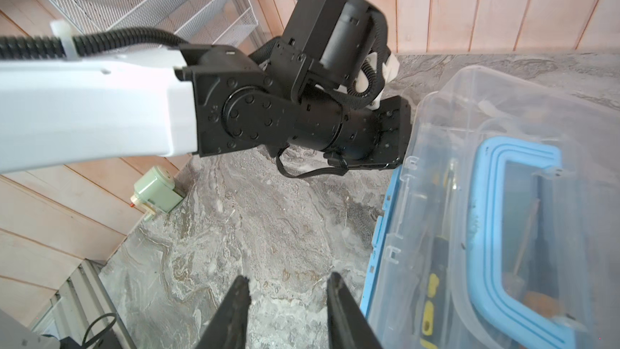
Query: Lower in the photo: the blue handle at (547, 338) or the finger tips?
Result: The blue handle at (547, 338)
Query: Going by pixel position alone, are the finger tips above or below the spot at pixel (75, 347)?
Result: Above
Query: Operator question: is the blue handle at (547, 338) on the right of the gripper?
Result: Yes
